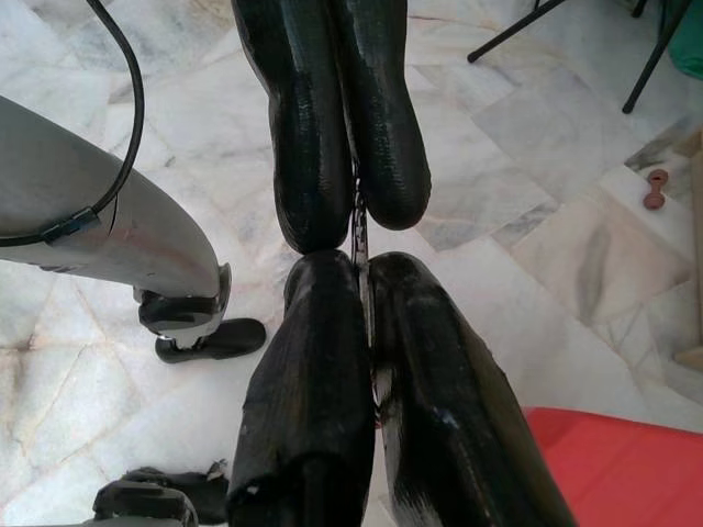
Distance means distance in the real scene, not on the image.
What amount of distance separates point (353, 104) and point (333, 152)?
0.011 metres

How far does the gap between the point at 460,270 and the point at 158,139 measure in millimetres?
725

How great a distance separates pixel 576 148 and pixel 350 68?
3.734 feet

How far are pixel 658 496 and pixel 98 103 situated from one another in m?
1.182

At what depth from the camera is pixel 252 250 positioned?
2.928 ft

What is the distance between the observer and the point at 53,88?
1.017 metres

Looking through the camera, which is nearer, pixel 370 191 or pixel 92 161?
pixel 370 191

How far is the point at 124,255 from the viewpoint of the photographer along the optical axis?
0.324 m

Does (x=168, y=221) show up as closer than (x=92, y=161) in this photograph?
No

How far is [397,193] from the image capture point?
91mm

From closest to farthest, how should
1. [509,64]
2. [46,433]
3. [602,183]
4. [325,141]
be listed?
[325,141] → [46,433] → [602,183] → [509,64]

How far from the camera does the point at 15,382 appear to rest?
75.3cm

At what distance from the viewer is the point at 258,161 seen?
3.232ft

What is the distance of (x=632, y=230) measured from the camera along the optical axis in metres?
0.983

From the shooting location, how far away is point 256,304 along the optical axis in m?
0.843

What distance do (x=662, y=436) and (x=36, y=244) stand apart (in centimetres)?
49.8

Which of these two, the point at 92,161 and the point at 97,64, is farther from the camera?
the point at 97,64

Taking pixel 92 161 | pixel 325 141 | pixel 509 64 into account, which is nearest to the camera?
pixel 325 141

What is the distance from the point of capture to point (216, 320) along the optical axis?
0.518 meters

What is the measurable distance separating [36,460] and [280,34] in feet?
2.840

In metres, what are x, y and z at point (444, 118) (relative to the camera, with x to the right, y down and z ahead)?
(0.230, -0.345, 1.075)

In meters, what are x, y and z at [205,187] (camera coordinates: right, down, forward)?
(-0.308, -0.155, 0.948)

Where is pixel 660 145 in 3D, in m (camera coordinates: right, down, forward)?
(0.769, -0.282, 1.084)
